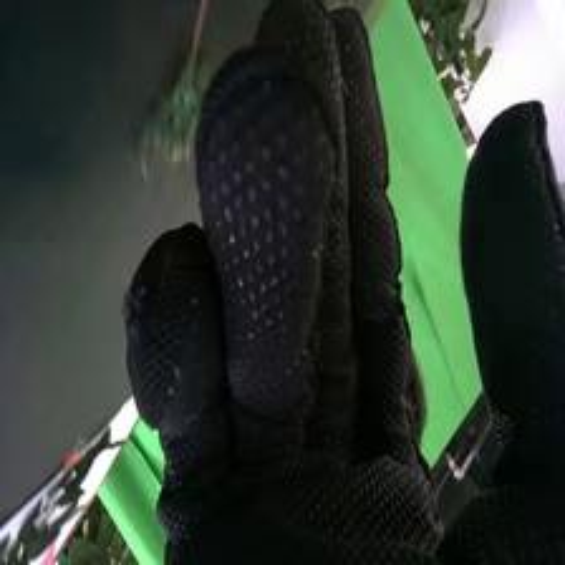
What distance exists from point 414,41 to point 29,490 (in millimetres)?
1465

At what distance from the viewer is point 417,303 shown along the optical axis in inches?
53.76

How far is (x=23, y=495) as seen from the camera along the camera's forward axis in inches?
6.36

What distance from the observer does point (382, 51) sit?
1.229 m

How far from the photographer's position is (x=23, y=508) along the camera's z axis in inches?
6.69

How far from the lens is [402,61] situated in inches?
48.90

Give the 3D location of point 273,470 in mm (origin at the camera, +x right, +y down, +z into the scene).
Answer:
(-3, 26, 68)

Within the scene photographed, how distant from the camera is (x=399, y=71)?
4.067 feet

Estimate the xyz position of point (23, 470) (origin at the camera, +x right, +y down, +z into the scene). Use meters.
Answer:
(-0.136, 0.055, 0.147)

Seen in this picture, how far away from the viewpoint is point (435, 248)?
50.66 inches

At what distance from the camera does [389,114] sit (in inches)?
48.64

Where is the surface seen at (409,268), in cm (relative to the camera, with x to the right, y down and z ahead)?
(57.5, -3.1, 131.1)

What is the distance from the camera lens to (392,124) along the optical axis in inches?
48.75
